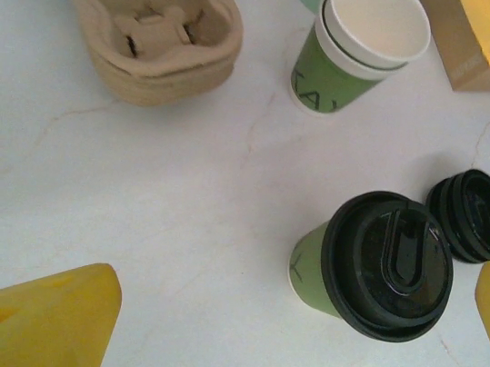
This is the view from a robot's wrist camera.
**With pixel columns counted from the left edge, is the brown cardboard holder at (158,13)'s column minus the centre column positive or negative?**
Negative

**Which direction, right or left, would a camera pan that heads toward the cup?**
Right

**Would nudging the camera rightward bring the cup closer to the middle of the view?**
Yes

